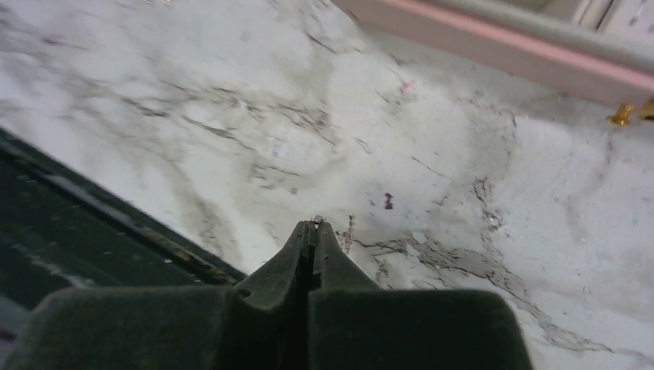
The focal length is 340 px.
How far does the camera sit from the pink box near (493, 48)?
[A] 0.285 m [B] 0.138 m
B
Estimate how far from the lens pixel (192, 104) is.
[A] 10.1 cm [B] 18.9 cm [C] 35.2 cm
B
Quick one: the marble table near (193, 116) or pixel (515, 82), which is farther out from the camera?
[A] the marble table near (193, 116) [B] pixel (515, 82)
A
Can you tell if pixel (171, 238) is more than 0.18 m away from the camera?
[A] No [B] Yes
B
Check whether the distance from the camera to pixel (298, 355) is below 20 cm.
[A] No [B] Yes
B
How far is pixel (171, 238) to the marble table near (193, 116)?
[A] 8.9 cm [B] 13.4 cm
A
